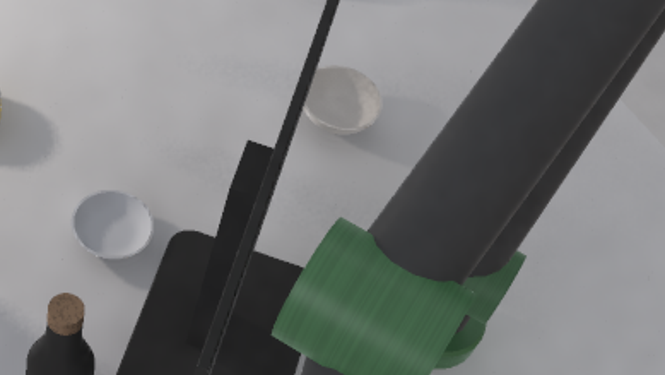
Q: Less than 60 cm from the camera: is that where the bowl at [111, 225] is? (Y/N)
A: N.
Q: For the spot at pixel [370, 334] and the spot at pixel [255, 259], whose distance to the camera is larger?
A: The spot at pixel [255, 259].
Q: Tell me how far into the scene the spot at pixel [72, 146] sits, measured from the camera. Report lengths in cm.
A: 132 cm.
Q: Does the spot at pixel [378, 100] sit beyond the 190 cm mark from the camera? (Y/N)
A: N.
Q: What's the z-distance of the spot at pixel [247, 281] from the camera? Report lengths in cm.
A: 126 cm.
